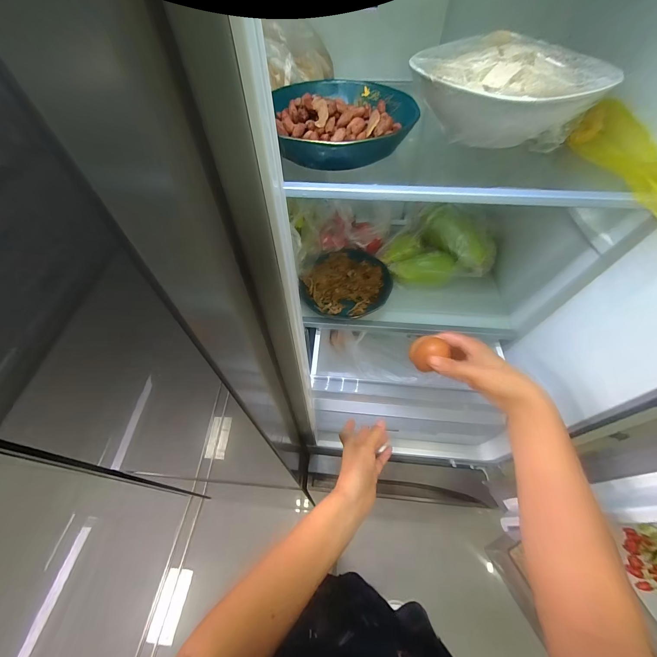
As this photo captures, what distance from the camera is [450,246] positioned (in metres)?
0.487

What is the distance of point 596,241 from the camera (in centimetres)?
33.9

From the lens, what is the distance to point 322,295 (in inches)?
20.24

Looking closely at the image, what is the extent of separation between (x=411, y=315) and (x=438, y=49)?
1.194 feet

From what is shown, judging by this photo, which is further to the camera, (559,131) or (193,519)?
(193,519)

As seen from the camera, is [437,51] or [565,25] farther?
[565,25]

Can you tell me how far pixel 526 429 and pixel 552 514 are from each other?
81 mm

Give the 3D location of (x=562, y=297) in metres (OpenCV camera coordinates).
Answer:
(0.315, -0.041, 0.385)

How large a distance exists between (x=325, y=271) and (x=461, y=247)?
0.767ft

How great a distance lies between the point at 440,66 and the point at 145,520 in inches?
78.04

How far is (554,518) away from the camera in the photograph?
0.933ft

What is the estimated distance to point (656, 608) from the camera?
1.020ft

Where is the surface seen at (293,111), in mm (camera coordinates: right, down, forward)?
(-39, -239, 314)

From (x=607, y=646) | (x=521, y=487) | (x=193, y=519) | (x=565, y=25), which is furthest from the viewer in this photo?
(x=193, y=519)

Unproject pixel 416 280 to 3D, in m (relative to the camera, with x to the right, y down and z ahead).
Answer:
(0.161, -0.089, 0.526)

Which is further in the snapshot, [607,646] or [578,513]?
[578,513]

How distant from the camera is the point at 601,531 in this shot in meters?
0.267

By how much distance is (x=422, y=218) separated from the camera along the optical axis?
50.7cm

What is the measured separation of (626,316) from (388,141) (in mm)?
313

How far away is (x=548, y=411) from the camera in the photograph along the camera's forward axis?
1.022ft

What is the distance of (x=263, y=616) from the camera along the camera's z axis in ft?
0.962

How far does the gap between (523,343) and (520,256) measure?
14.8 centimetres

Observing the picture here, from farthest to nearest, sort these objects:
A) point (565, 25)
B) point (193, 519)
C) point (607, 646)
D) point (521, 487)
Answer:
point (193, 519) > point (565, 25) > point (521, 487) > point (607, 646)
